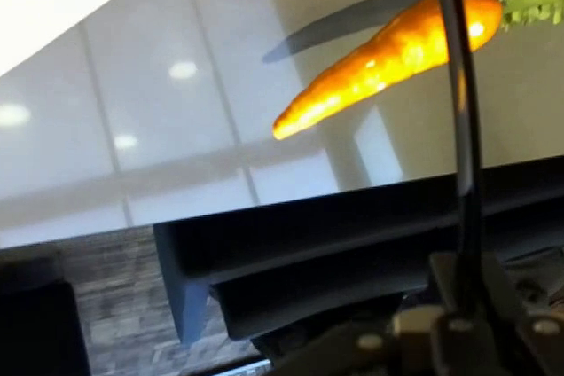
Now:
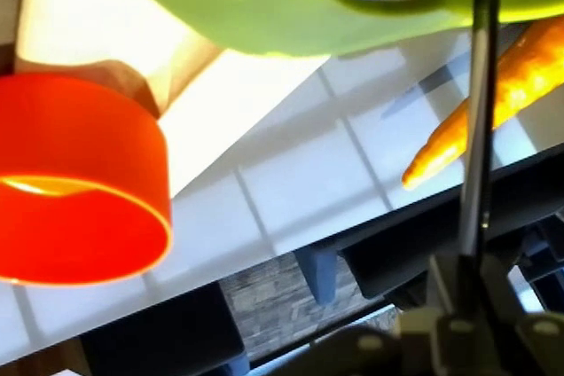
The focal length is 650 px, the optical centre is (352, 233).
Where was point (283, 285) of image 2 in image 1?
[149, 323]
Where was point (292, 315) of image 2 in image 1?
[153, 357]
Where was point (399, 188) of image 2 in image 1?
[276, 172]
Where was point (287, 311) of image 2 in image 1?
[149, 352]
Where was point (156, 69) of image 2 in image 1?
out of view
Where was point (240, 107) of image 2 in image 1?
out of view
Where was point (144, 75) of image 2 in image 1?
out of view
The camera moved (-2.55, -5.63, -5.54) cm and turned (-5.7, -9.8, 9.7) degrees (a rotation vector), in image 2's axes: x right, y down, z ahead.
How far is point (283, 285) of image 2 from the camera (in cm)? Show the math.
Same point in image 1: (149, 323)
Lens distortion: small
Corrected for the turn = (149, 323) rotated by (5.7, 9.8, -9.7) degrees = (279, 278)
Disparity in y = 278 - 285 = -7 px, too small to triangulate
Depth by eye ≈ 462.0 cm
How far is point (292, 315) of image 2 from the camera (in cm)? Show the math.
Same point in image 1: (153, 357)
Lens distortion: small
Corrected for the turn = (153, 357) rotated by (5.7, 9.8, -9.7) degrees = (288, 309)
Disparity in y = 309 - 315 = -6 px, too small to triangulate
Depth by eye ≈ 556.3 cm
